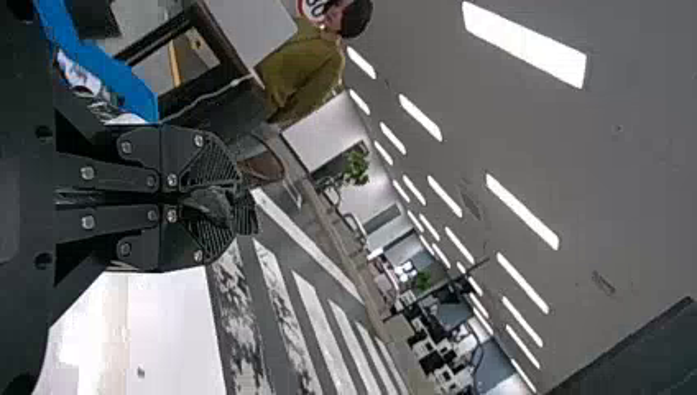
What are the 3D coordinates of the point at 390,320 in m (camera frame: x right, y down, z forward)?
(0.682, 2.334, 6.696)

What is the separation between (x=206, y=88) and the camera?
5.855 feet

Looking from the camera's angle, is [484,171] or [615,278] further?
[484,171]

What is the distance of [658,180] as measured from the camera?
230.1 cm

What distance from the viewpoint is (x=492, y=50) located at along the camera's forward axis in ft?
10.322

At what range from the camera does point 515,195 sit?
436.5 centimetres

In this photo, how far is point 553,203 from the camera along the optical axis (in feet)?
12.040

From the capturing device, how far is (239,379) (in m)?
1.845

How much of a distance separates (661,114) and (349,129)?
241.74 inches

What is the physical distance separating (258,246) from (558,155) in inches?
111.95

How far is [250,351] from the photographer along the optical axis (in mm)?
2102

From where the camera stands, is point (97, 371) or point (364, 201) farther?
point (364, 201)

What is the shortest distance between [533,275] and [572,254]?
1628 millimetres

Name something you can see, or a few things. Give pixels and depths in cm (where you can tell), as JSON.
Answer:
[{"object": "green plant", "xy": [355, 167], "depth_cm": 788.3}, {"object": "round red-rimmed sign", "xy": [316, 9]}]

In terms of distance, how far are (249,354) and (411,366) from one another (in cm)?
574.4

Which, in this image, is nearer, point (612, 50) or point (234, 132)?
point (234, 132)

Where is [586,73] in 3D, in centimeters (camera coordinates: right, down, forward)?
(147.3, -77.9, 224.8)

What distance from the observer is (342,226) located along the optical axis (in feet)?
26.725
